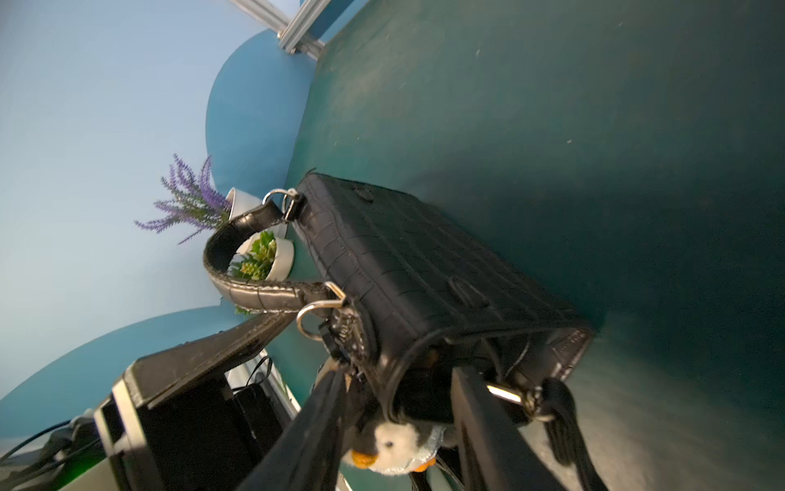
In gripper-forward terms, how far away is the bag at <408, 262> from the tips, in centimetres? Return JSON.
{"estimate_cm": 6.3}
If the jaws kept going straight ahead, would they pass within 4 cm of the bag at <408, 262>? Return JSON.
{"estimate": true}
